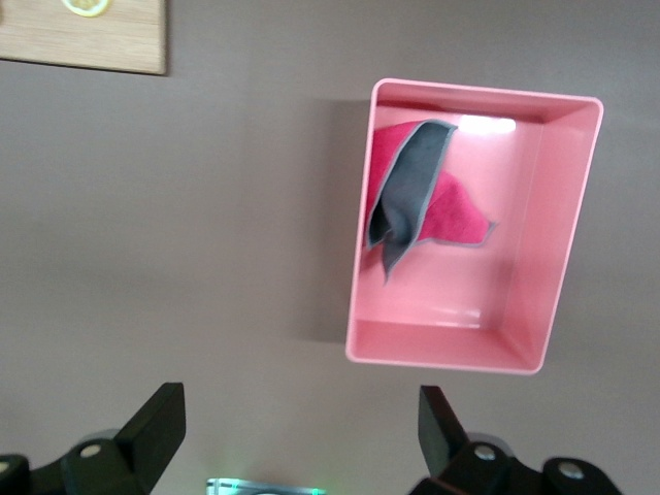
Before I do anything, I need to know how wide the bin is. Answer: Around 24.8 cm
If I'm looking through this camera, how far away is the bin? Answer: Around 50.1 cm
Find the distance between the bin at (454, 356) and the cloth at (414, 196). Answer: Around 20.7 cm
